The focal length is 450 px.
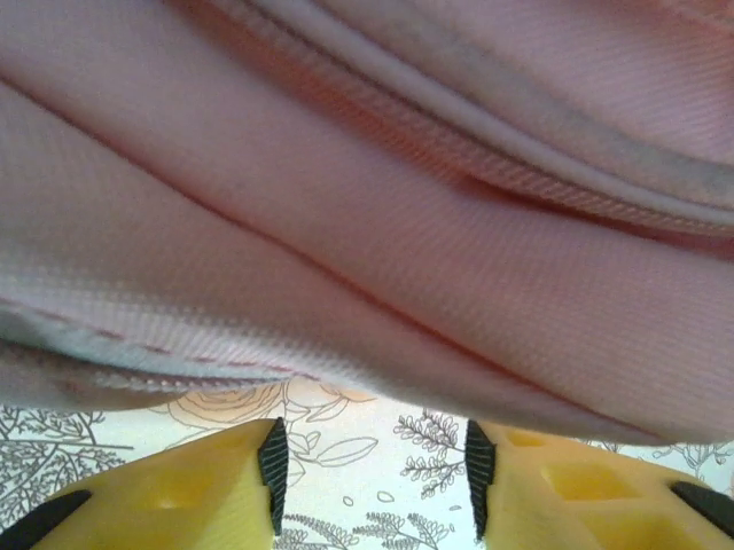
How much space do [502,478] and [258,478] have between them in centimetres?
3.9

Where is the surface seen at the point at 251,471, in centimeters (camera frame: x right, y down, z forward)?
(-1.9, 3.1, 7.0)

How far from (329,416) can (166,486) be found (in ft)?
0.238

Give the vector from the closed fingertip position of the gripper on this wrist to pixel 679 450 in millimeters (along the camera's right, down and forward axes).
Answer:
(136, 44, 103)

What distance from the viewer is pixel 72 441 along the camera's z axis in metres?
0.117

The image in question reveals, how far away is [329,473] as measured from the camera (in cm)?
14.3

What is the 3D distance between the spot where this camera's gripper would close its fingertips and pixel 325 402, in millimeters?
48

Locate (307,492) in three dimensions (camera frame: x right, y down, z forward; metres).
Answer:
(-0.020, 0.069, 0.142)

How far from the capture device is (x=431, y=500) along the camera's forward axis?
0.517 feet

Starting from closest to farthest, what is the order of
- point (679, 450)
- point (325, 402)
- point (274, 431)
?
point (274, 431)
point (325, 402)
point (679, 450)

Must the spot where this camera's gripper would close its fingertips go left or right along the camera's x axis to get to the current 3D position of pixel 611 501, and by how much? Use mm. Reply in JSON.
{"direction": "right", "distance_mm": 31}

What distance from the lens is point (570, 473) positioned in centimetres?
7.1

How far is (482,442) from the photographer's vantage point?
0.273 ft

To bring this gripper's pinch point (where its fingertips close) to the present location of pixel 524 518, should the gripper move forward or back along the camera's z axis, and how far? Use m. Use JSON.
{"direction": "back", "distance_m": 0.031}

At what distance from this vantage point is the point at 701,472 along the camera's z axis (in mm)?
204

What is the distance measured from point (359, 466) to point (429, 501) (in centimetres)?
3.2

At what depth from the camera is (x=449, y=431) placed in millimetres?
155

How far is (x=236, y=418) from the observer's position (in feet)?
0.429

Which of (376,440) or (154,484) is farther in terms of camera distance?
(376,440)

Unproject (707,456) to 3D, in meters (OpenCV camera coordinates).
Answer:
(0.155, 0.083, 0.203)

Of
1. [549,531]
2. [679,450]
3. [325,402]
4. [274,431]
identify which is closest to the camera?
[549,531]

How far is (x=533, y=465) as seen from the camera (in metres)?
0.069

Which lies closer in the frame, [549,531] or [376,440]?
[549,531]

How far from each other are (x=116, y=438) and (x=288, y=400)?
0.047 metres

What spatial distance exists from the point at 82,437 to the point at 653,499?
130 millimetres

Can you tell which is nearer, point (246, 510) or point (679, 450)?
point (246, 510)

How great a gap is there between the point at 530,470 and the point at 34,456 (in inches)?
4.83
